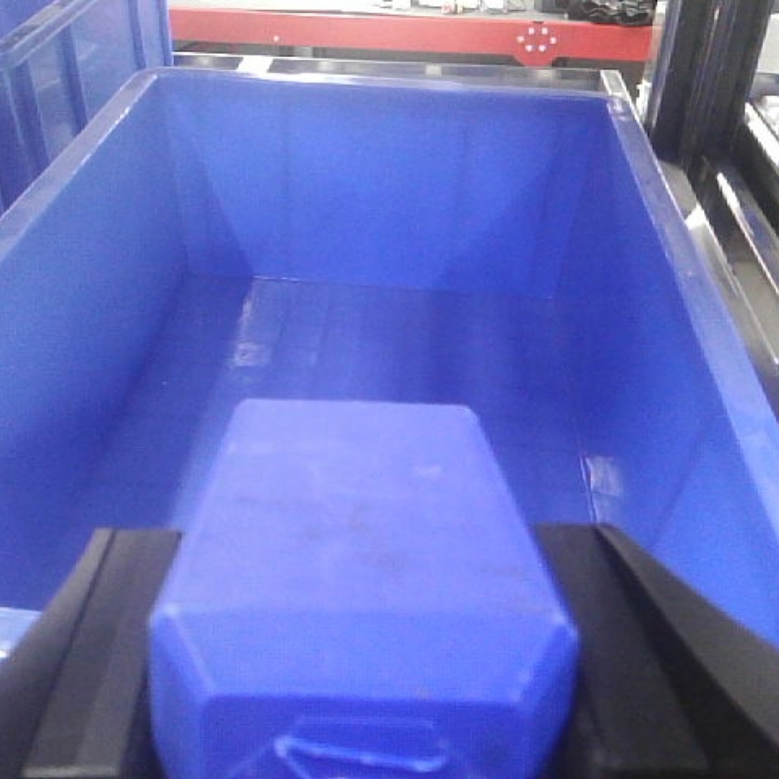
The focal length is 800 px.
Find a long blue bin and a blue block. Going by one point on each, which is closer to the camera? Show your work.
Long blue bin: at (244, 236), depth ≈ 66.3 cm
Blue block: at (359, 620), depth ≈ 7.1 cm
Compare the depths: 7.1 < 66.3
Answer: blue block
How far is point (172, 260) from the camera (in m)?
0.638
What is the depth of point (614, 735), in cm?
7.0
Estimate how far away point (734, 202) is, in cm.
76.5
